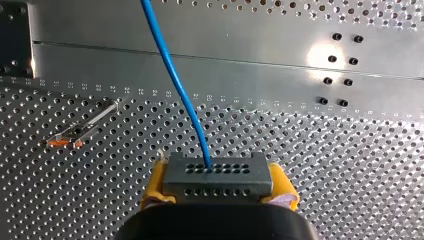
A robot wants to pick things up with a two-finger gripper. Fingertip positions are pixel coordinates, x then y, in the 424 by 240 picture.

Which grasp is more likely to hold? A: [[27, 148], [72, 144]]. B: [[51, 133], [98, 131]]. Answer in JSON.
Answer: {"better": "B", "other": "slips"}

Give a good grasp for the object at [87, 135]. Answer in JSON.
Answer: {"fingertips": [[76, 113], [76, 152]]}

